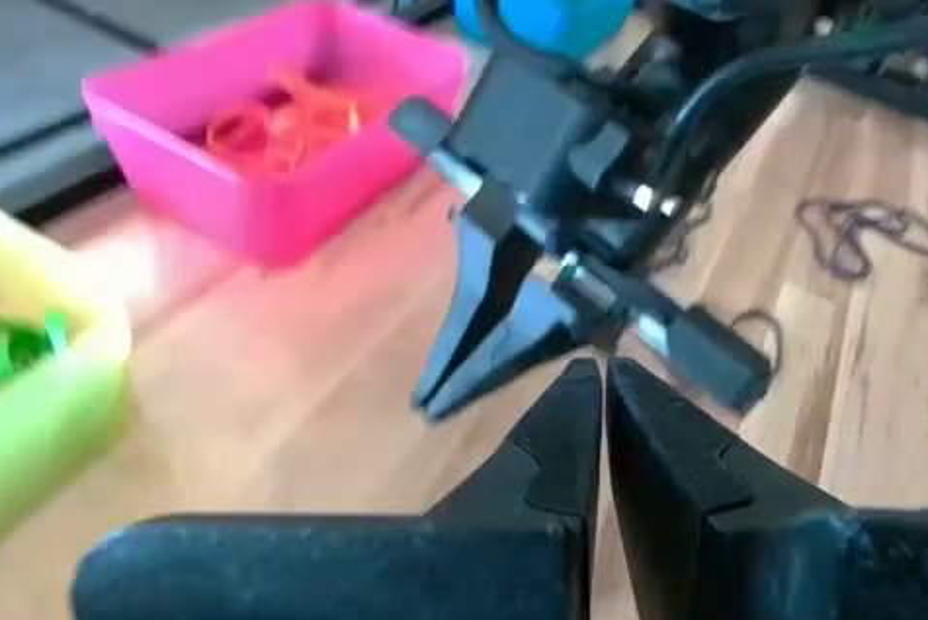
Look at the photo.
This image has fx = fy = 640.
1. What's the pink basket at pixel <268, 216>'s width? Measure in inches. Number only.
7.8
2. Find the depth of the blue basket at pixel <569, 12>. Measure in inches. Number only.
20.0
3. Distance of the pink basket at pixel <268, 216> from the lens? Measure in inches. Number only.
12.0
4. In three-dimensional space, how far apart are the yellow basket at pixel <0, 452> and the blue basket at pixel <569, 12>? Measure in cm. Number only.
45.2
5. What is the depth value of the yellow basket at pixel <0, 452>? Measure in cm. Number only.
20.7
